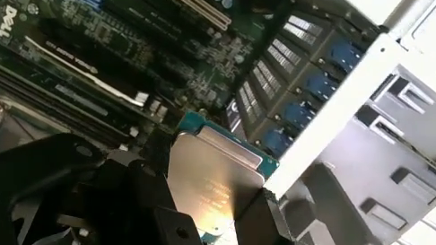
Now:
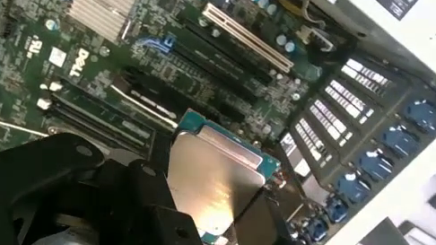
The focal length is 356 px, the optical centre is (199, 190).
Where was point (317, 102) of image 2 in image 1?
[259, 63]
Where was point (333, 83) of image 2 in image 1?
[275, 41]
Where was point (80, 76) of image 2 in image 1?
[10, 37]
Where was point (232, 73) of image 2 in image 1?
[170, 32]
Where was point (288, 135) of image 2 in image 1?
[233, 100]
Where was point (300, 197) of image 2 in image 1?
hidden
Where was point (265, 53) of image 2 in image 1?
[203, 10]
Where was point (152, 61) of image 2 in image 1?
[84, 20]
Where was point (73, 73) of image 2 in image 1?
[2, 33]
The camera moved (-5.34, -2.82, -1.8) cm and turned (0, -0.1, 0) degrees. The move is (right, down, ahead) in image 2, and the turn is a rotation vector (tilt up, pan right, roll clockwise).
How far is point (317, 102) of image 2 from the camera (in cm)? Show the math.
Same point in image 1: (259, 63)
Lens distortion: small
Corrected for the turn = (259, 63) rotated by (0, 0.1, 0) degrees = (260, 63)
Disparity in x = 260 - 317 = -57 px
Pixels from centre = 260 - 199 = 61 px
Depth = (focal length * move right - pixels from centre * move ahead) / disparity = (356 * (-5.34) - 61 * (-1.8)) / (-57) = (-1901.04 - (-109.8)) / (-57) = -1791.24 / (-57) = 31.4 cm
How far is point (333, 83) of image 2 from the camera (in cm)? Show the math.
Same point in image 1: (275, 41)
Lens distortion: small
Corrected for the turn = (275, 41) rotated by (0, 0.1, 0) degrees = (276, 41)
Disparity in x = 276 - 333 = -57 px
Pixels from centre = 276 - 199 = 77 px
Depth = (focal length * move right - pixels from centre * move ahead) / disparity = (356 * (-5.34) - 77 * (-1.8)) / (-57) = (-1901.04 - (-138.6)) / (-57) = -1762.44 / (-57) = 30.9 cm
